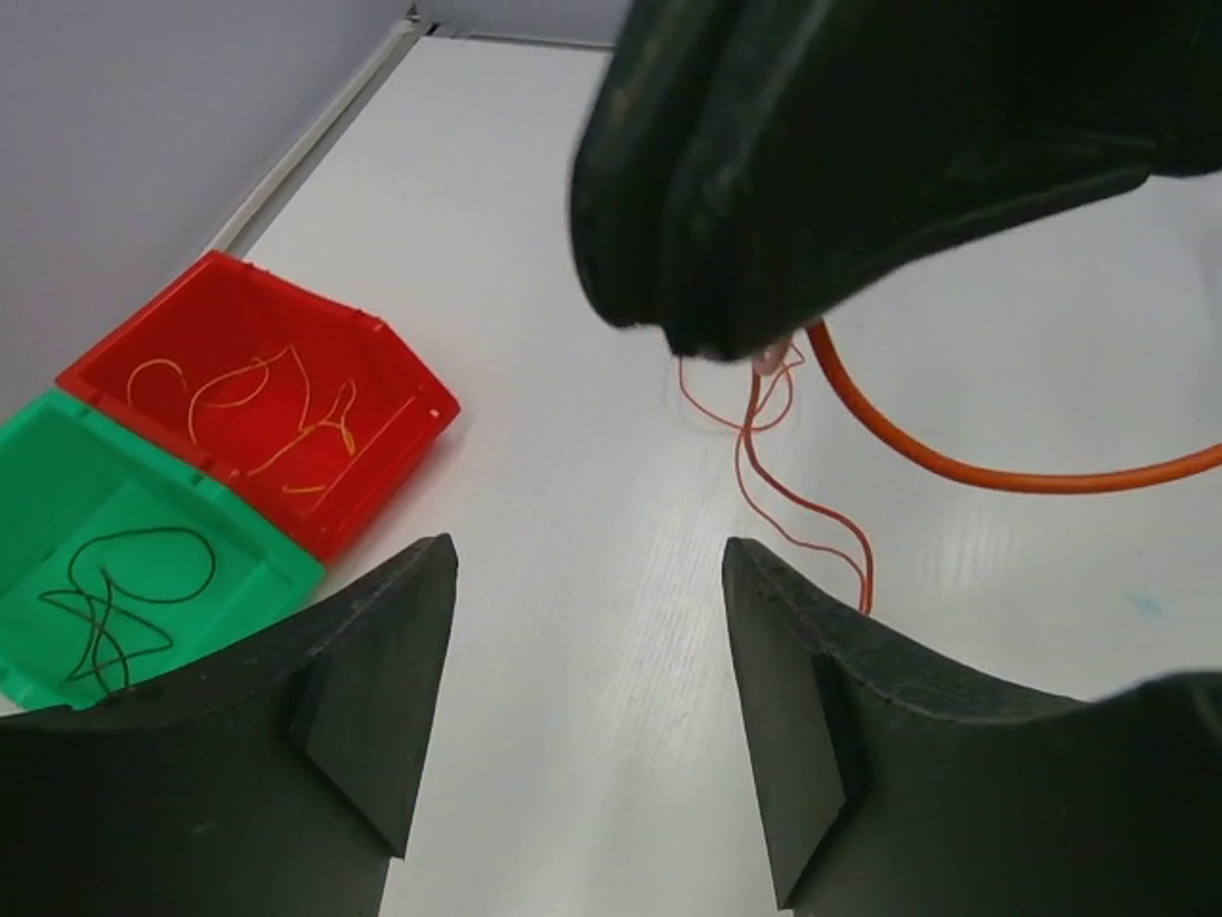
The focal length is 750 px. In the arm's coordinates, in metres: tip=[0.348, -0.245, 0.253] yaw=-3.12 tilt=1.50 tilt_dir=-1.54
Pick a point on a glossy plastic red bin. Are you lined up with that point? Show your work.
Glossy plastic red bin: at (392, 459)
Spot straight below the gripper: (658, 796)
Error right in the picture ≈ -0.141 m
Error up in the picture ≈ 0.171 m
Picture right, in the arm's axes = (cos(yaw), sin(yaw)) = (cos(-3.12), sin(-3.12)) = (-1.000, -0.022)
Picture up, in the arm's axes = (-sin(yaw), cos(yaw)) = (0.022, -1.000)
Move = error right × picture right + error up × picture up = -0.141 × (-1.000, -0.022) + 0.171 × (0.022, -1.000) = (0.145, -0.168) m
Goal = tip + move = (0.348, -0.245) + (0.145, -0.168) = (0.493, -0.413) m
Distance to move = √(0.145² + (-0.168)²) = 0.222 m
Lined up (within 0.02 m)? 0.222 ≥ 0.02, so no
